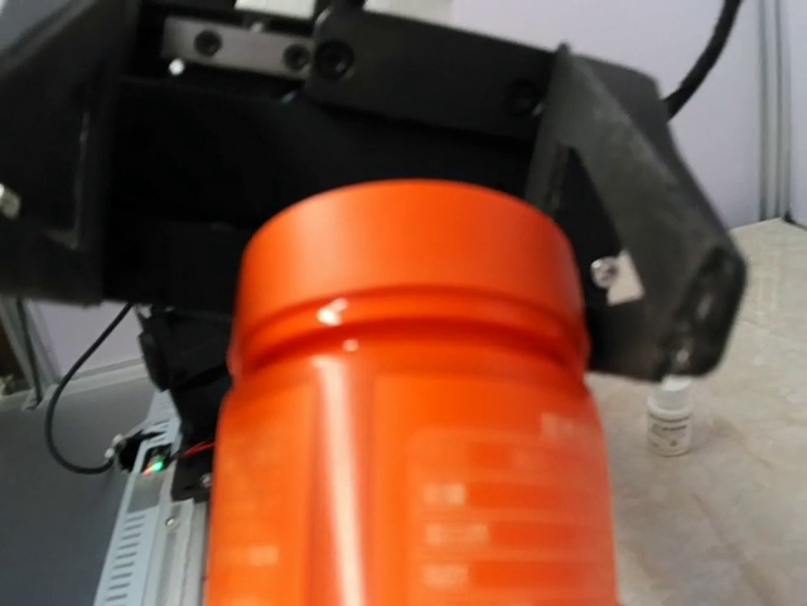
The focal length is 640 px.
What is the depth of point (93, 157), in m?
0.108
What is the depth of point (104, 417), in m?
0.664
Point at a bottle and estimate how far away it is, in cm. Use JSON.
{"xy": [671, 407], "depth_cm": 43.6}
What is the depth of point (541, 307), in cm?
7.3
